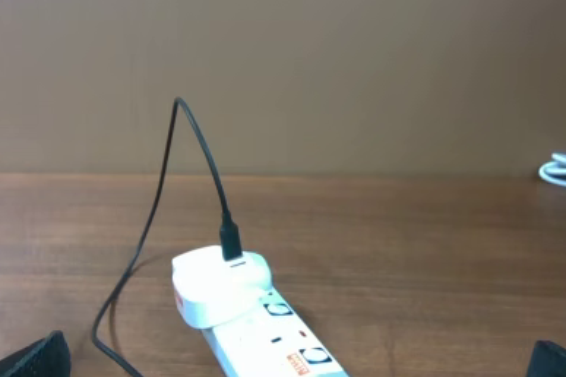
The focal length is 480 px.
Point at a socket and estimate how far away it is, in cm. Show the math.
Position in the image: (288, 366)
Endpoints: (224, 373), (303, 323)
Size in pixels = √((303 − 224)² + (373 − 323)²) = 93 px
True size ≈ 6.5 cm
Distance from the camera = focal length × true size ÷ size in pixels = 480 × 6.5 ÷ 93 = 33.5 cm
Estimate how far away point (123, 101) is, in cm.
61.4
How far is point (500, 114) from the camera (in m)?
0.61
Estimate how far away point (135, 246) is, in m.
0.48
